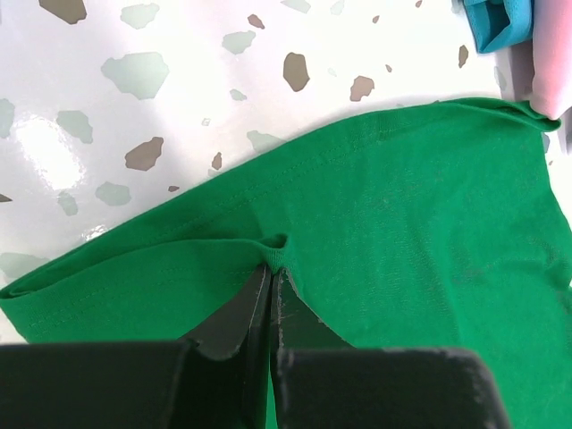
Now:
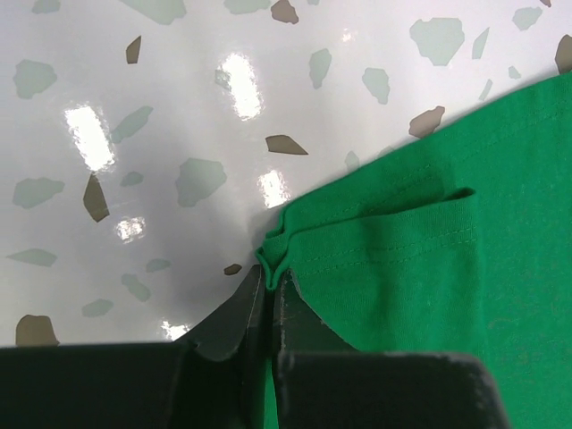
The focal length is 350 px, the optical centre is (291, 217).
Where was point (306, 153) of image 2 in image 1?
[9, 199]
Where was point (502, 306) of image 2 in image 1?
hidden
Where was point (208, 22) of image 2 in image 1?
out of view
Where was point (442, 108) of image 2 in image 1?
[160, 139]
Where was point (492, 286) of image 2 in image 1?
hidden
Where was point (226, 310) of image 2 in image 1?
on the gripper
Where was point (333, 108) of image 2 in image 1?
[30, 154]
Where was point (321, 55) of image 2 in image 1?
[1, 106]
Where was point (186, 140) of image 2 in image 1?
out of view
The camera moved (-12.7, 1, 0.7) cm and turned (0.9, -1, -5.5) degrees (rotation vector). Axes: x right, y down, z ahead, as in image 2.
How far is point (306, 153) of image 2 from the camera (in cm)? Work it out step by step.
Same point in image 1: (9, 199)
Lens distortion: small
With the camera's turn undone = (9, 199) rotated by (-0.9, 1, 5.5) degrees = (22, 178)
Disparity in x = 22 - 306 = -284 px
Pixels from centre = 22 - 291 = -269 px
Depth = (focal length · move right - pixels from centre · move ahead) / disparity = (350 · (-12.7) - (-269) · 0.7) / (-284) = (-4445 - (-188.3)) / (-284) = -4256.7 / (-284) = 15.0 cm
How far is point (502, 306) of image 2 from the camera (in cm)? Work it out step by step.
Same point in image 1: hidden, so can't triangulate
Depth ≈ 19.4 cm
